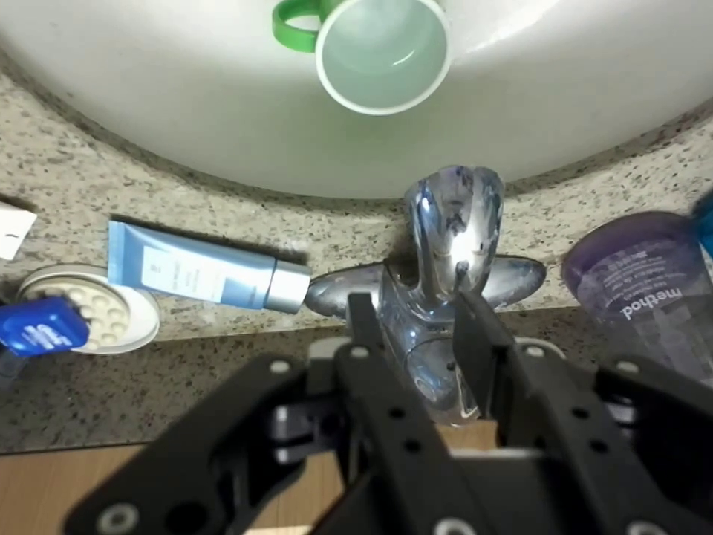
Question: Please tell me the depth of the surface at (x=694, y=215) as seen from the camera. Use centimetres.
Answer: Approximately 34.4 cm.

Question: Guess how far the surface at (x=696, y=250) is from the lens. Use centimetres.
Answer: Approximately 33.4 cm.

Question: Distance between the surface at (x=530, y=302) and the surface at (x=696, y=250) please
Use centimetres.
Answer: Approximately 10.3 cm.

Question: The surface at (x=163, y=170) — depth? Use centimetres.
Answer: Approximately 28.5 cm.

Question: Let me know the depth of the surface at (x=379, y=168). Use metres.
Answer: Approximately 0.342 m.

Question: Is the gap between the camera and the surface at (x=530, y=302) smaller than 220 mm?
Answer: No.

